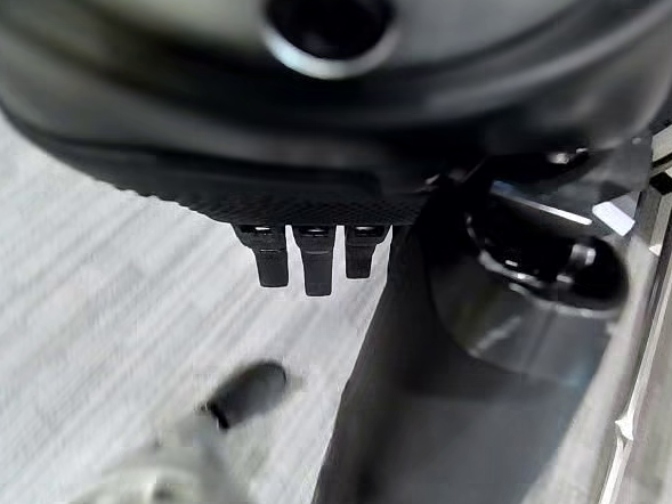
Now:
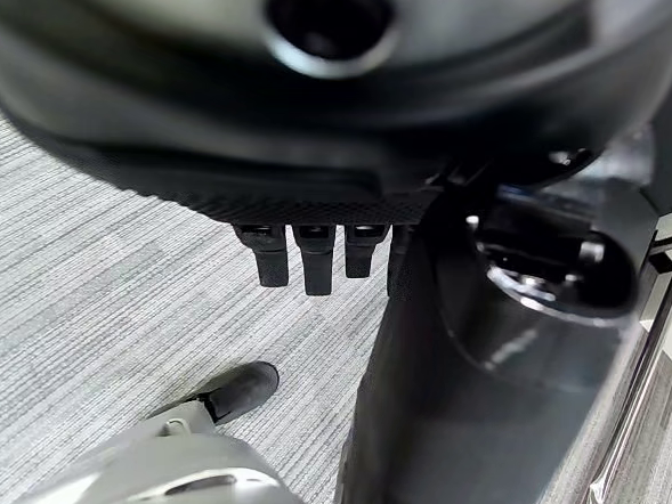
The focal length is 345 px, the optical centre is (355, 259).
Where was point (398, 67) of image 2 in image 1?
on the gripper
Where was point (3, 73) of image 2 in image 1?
on the gripper
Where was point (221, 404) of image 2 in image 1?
[226, 411]
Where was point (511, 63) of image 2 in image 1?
on the gripper
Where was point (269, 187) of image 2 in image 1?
on the gripper
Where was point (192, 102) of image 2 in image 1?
on the gripper
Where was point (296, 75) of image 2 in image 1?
on the gripper
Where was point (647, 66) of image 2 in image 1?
on the gripper
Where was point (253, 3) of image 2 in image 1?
on the gripper
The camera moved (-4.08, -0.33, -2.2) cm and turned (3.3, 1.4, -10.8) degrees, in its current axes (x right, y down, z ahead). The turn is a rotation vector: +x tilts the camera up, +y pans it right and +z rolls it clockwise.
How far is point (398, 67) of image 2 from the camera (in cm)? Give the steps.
Match in image 1: it moves with the camera, so can't triangulate
Depth by eye ≈ 4.9 cm
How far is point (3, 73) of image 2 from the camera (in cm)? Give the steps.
Match in image 1: it moves with the camera, so can't triangulate
Depth by eye ≈ 5.0 cm
